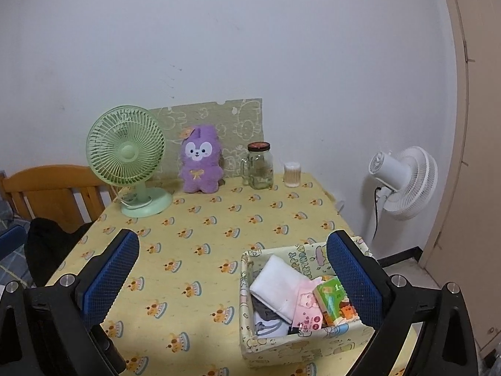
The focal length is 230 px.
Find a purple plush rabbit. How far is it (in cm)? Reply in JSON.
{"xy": [201, 171], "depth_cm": 71.5}
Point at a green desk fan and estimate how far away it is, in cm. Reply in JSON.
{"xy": [126, 140], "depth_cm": 51.3}
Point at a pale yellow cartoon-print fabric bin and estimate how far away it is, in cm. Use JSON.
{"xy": [308, 258], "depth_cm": 31.8}
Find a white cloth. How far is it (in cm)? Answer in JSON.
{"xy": [275, 286], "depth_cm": 27.3}
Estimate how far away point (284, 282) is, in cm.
28.1
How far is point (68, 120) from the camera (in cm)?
74.1
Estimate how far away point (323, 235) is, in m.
0.474
